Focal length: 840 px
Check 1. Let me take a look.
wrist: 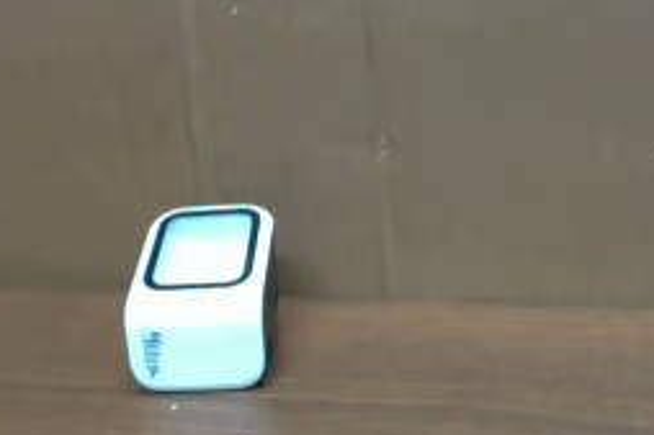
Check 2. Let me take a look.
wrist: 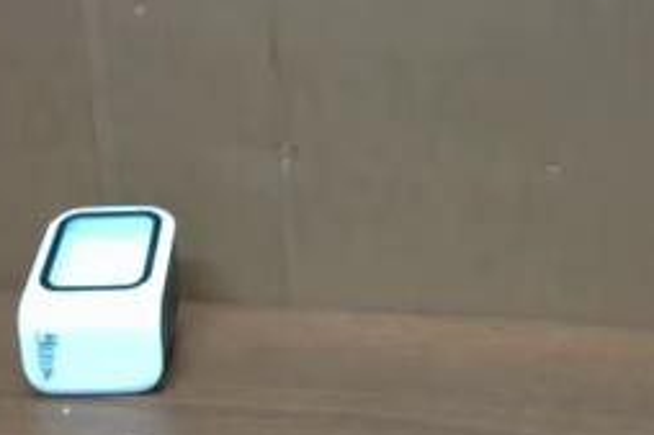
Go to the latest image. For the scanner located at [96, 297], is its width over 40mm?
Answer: Yes.
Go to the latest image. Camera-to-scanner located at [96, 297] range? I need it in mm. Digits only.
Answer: 517
